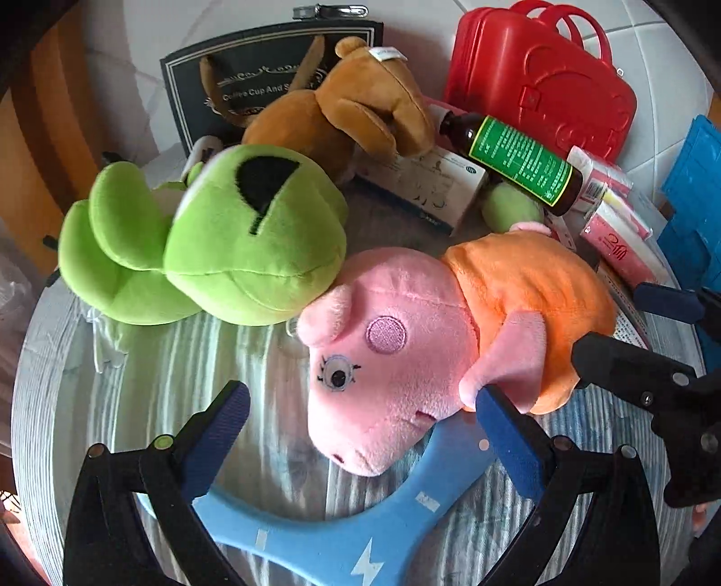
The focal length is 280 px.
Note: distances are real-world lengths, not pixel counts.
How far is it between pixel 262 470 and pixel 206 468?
7.6 cm

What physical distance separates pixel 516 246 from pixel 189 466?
0.165 m

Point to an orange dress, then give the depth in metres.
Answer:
(559, 281), 0.105 metres

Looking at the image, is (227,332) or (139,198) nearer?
(139,198)

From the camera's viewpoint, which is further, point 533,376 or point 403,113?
point 403,113

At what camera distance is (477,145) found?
6.89 inches

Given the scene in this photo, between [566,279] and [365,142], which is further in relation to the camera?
[365,142]

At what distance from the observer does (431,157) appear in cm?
20.6

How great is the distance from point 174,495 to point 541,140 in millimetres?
415

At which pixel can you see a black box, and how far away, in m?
(252, 84), 0.229 m

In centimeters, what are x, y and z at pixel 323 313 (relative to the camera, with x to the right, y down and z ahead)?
(-1.5, 0.4, 11.6)

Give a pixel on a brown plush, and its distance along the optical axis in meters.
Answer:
[352,107], 0.157 meters

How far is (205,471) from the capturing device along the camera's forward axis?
0.216 ft

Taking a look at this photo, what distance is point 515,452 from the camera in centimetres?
7.0

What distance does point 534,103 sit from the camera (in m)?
0.201

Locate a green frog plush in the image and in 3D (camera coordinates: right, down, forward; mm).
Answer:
(215, 235), at (-53, -26, 90)

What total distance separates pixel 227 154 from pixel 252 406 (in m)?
0.137

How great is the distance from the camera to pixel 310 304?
12.0 cm

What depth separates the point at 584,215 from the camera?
0.271 m

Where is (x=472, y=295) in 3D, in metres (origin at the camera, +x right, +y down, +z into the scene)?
(0.050, -0.004, 0.116)

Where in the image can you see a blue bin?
(694,199)

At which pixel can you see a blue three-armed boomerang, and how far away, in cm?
(343,537), 10.6 cm

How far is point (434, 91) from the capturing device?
329mm
